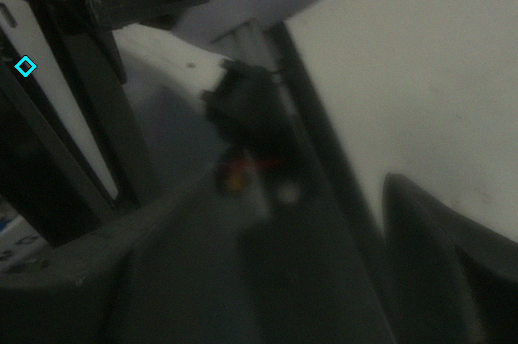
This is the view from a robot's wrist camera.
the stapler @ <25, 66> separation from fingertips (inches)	4
